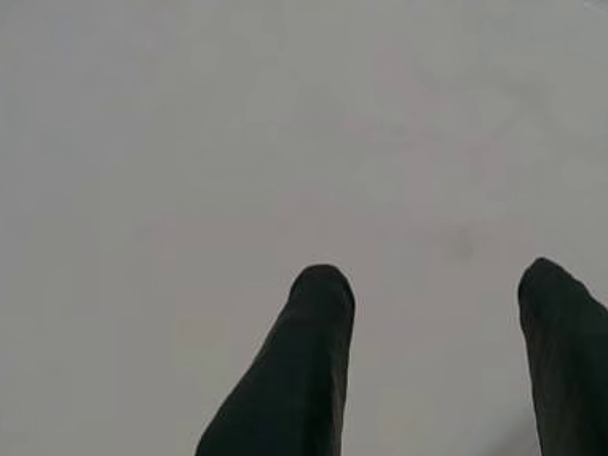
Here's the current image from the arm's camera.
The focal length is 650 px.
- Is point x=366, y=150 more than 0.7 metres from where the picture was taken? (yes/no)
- No.
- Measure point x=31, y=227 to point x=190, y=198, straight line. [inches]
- 4.9 inches.
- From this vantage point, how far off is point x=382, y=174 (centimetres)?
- 48.6 centimetres.
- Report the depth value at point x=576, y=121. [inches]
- 18.9 inches.
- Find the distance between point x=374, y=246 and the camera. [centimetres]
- 44.9 centimetres.
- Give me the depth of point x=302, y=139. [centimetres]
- 52.5 centimetres.
